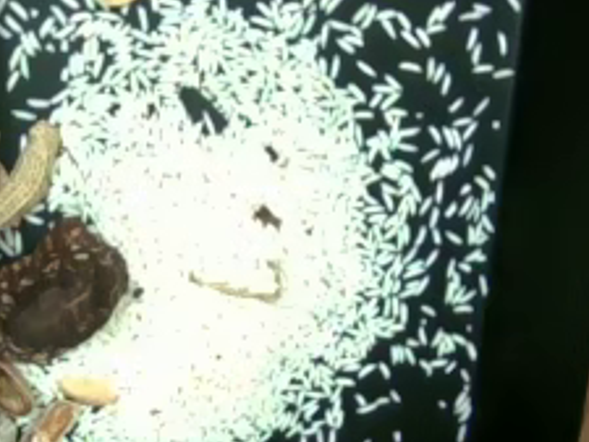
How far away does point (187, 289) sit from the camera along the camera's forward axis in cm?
25.2

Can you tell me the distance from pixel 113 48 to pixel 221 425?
11.8 centimetres

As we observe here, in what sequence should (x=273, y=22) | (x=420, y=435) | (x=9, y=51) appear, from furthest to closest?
(x=420, y=435) → (x=273, y=22) → (x=9, y=51)

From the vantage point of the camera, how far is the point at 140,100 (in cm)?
23.8

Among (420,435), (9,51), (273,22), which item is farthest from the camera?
(420,435)

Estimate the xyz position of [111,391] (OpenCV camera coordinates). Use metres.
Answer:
(-0.055, 0.051, 0.249)

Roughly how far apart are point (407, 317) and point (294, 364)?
0.039m

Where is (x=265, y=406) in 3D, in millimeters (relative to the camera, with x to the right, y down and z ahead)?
(-9, 59, 268)

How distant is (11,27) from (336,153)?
9.9cm

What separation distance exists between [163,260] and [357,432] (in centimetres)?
9.0

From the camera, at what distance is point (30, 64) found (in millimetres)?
226

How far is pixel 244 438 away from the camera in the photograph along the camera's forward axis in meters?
0.268

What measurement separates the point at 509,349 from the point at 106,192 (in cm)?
14.0

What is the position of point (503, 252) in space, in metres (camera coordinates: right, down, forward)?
(0.065, 0.011, 0.284)

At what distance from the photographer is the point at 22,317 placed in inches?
8.55

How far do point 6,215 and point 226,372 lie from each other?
0.083 meters

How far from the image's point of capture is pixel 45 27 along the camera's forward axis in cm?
22.6

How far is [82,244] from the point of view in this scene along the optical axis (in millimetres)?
236

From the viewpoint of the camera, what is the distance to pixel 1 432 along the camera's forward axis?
0.240 m

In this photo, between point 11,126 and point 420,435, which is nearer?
point 11,126

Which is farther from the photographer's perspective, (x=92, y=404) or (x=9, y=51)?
(x=92, y=404)

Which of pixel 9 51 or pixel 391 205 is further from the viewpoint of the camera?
pixel 391 205

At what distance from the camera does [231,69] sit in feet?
0.805
